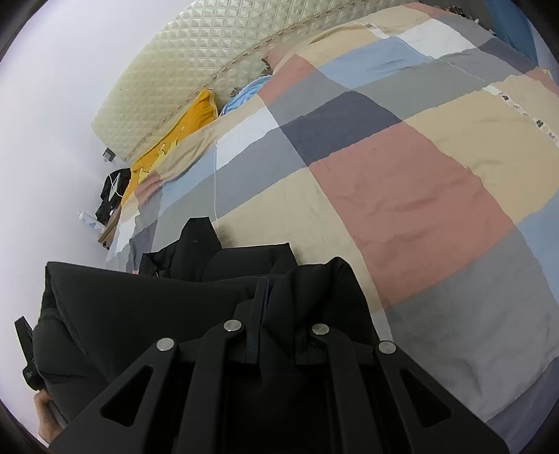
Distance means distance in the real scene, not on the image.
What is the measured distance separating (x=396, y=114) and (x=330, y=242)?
0.807 feet

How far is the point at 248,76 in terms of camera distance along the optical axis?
0.740 meters

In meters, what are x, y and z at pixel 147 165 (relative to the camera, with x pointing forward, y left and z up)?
(0.805, 0.580, 0.273)

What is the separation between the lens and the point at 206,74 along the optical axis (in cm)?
71.4

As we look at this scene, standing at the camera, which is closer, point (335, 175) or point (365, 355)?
point (365, 355)

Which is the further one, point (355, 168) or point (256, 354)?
point (355, 168)

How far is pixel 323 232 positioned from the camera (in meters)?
0.258

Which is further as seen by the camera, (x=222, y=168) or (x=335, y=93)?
(x=222, y=168)

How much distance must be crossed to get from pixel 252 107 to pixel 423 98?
46.6cm

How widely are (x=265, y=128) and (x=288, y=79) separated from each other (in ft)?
0.626

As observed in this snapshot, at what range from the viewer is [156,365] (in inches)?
1.90

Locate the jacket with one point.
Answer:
[139, 301]

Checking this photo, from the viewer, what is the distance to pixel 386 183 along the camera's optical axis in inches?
9.46

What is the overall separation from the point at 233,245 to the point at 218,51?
818mm

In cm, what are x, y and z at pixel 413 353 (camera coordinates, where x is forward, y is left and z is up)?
(13.7, -11.6, -10.9)

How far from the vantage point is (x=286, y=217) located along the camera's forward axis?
30.5cm

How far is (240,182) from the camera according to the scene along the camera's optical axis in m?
0.411

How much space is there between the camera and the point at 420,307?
15.6cm
